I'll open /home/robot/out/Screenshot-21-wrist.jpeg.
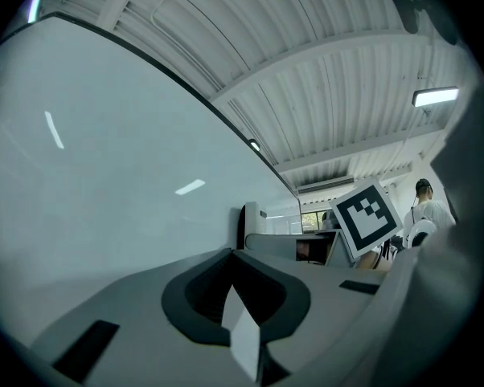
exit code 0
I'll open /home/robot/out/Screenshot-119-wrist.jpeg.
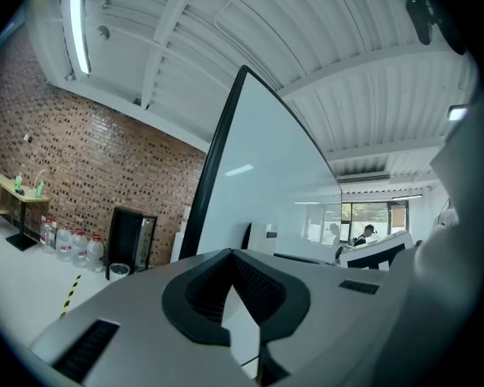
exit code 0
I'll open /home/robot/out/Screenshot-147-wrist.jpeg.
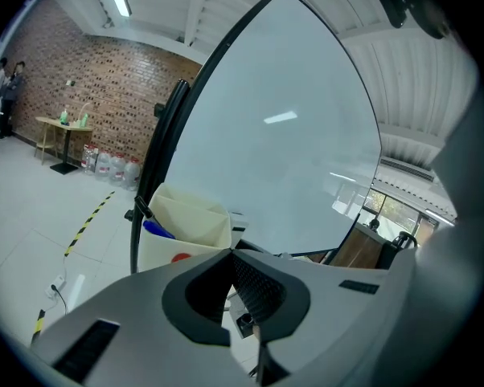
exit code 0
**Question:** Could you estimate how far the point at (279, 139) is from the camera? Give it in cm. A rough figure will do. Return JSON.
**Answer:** {"answer_cm": 26}

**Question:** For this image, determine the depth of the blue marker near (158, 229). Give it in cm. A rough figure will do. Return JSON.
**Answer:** {"answer_cm": 13}

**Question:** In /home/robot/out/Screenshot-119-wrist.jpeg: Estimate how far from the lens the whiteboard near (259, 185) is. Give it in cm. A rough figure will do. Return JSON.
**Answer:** {"answer_cm": 25}

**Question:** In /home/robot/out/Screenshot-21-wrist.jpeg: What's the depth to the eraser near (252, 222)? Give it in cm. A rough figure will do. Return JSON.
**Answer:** {"answer_cm": 21}

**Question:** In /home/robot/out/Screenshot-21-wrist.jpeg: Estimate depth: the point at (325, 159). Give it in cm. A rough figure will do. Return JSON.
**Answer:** {"answer_cm": 197}

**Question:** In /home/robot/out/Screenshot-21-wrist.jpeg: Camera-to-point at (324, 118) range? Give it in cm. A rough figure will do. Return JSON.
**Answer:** {"answer_cm": 138}

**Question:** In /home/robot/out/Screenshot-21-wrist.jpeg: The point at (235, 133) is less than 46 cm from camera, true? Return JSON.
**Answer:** {"answer": true}

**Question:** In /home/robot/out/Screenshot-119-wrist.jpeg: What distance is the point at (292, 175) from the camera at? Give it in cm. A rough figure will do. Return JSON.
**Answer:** {"answer_cm": 35}

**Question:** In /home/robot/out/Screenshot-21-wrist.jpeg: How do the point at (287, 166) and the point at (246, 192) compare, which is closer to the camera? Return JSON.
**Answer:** {"answer": "point at (246, 192)"}

